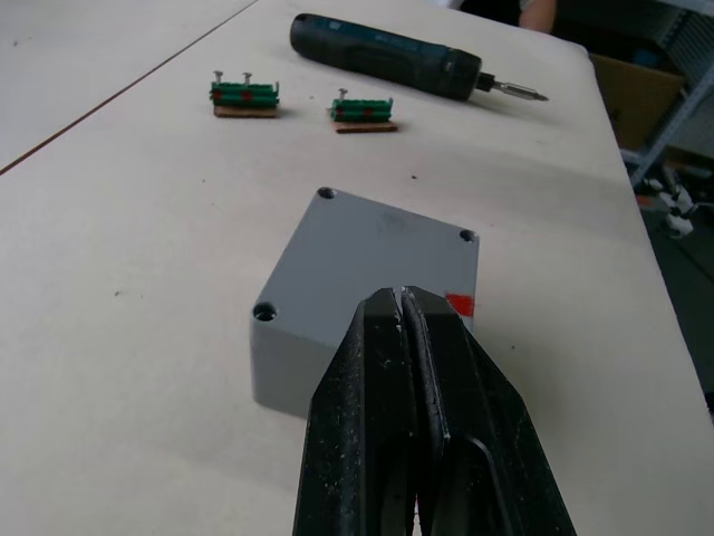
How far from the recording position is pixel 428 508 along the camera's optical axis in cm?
6.2

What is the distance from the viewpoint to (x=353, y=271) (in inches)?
6.27

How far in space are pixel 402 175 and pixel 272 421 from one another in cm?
18.8

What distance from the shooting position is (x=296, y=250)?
162 mm

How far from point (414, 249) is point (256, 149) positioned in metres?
0.165

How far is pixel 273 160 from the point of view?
28.8 centimetres

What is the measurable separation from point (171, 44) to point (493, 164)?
0.284 metres

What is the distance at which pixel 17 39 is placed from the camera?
1.058ft

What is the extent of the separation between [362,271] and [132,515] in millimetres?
110

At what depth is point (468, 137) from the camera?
34.9 cm

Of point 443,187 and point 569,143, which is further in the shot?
point 569,143

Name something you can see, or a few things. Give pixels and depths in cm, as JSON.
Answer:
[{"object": "lid", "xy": [385, 251], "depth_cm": 17.0}, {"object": "electric screwdriver", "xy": [391, 67], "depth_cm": 37.9}]

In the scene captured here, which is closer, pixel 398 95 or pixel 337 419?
pixel 337 419

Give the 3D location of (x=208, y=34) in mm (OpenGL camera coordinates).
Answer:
(-137, 212, -397)

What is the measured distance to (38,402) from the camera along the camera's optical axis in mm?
160

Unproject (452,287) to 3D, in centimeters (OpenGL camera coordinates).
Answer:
(3.5, -0.8, -16.4)

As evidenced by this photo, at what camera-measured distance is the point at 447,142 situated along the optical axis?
339 millimetres
